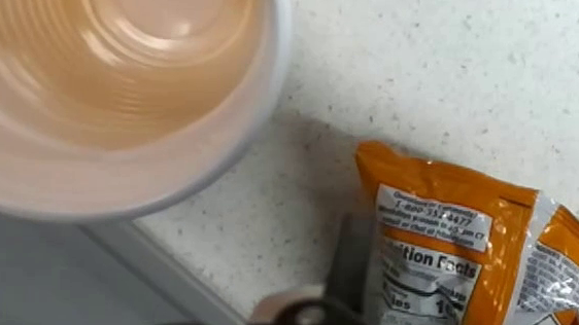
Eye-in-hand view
the surface at (97, 210) ↔ the orange snack bag near (497, 275) distance = 13.2 centimeters
the orange snack bag near (497, 275) observed depth = 24.6 centimeters
the surface at (111, 268) camera depth = 31.0 centimeters
the surface at (46, 53) to the surface at (111, 268) dist = 9.9 centimeters
the surface at (339, 25) distance from lens = 28.3 centimeters
true distance the surface at (412, 210) to the surface at (162, 218) = 10.4 centimeters
